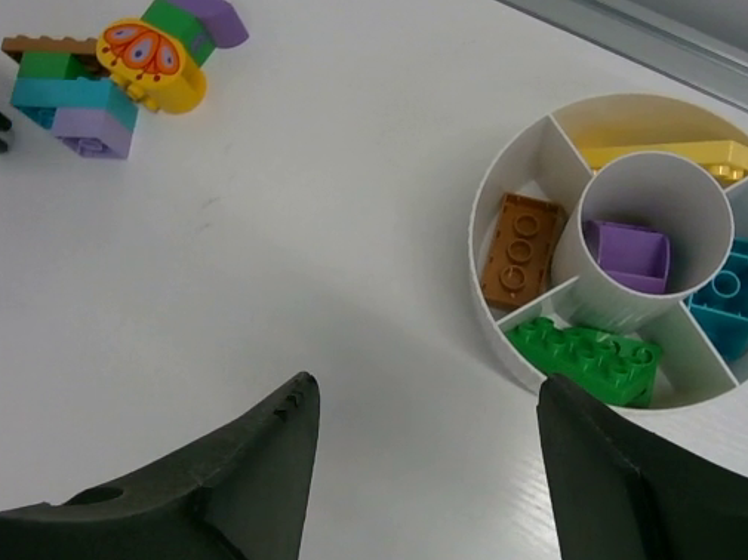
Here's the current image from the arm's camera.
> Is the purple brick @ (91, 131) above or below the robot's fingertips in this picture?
Above.
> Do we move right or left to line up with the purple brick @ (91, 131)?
Left.
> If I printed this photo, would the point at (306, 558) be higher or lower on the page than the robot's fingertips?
Lower.
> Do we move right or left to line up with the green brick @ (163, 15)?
Left.
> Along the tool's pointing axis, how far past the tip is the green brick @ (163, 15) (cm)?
Around 29.5 cm.
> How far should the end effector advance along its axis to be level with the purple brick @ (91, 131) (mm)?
Around 230 mm.
